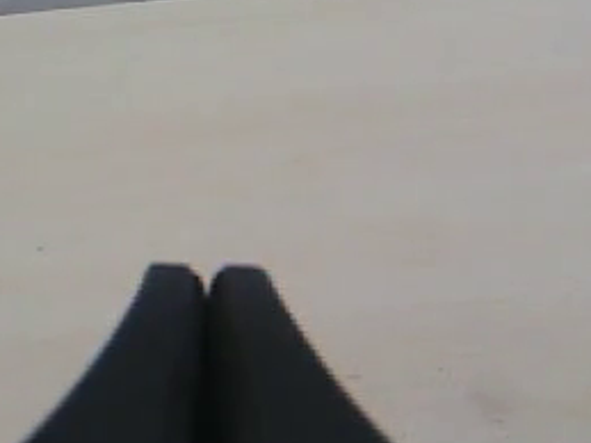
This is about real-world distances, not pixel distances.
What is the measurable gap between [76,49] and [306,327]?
0.270 metres

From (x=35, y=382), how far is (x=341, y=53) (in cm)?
27.1

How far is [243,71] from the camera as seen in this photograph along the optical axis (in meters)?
0.596

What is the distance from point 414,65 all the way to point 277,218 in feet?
0.484

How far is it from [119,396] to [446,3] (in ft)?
1.919

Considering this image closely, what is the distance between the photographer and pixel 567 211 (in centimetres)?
48.6

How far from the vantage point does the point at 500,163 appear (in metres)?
0.517

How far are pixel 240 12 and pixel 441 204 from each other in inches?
8.59

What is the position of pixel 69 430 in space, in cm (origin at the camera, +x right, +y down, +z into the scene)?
(-1.7, 1.5, 8.4)

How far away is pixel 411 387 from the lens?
1.336ft

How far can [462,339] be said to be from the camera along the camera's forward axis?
427mm

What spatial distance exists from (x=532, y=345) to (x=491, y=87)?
185mm

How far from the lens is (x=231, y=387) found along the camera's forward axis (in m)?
0.094

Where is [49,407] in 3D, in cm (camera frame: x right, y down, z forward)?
(-8.7, 6.6, 40.5)

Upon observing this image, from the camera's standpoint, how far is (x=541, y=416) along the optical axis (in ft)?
1.298

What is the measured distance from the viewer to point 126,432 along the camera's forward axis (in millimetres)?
84

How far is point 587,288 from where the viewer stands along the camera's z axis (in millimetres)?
447

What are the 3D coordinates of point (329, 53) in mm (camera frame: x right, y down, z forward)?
(19, -90, 608)
